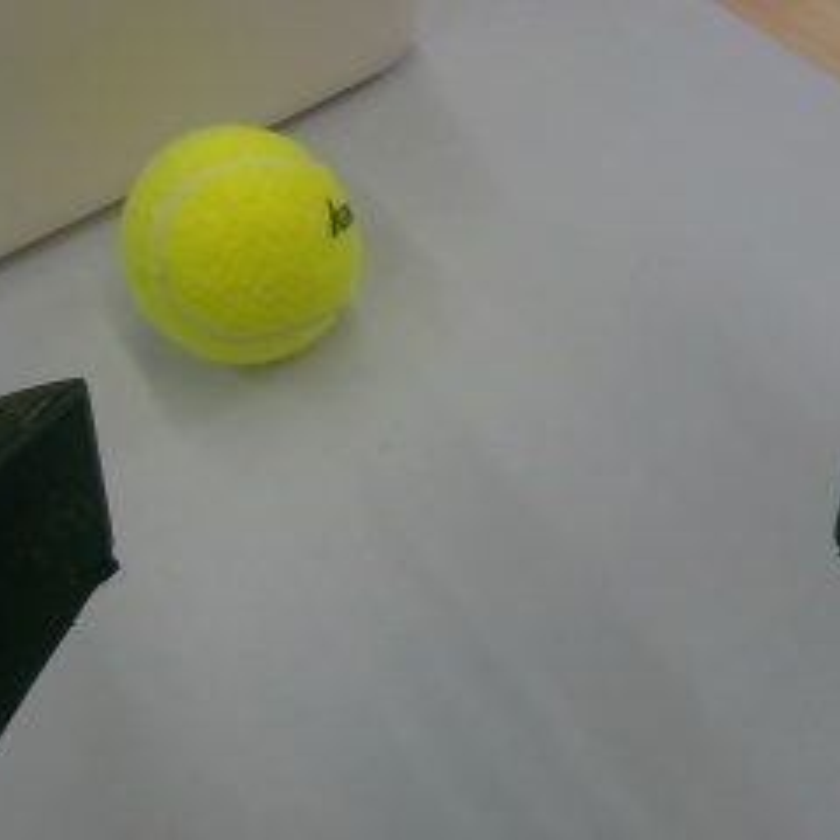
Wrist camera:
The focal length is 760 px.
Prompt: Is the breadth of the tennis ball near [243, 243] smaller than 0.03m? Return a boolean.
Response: False

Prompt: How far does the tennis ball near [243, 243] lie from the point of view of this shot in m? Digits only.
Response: 0.191

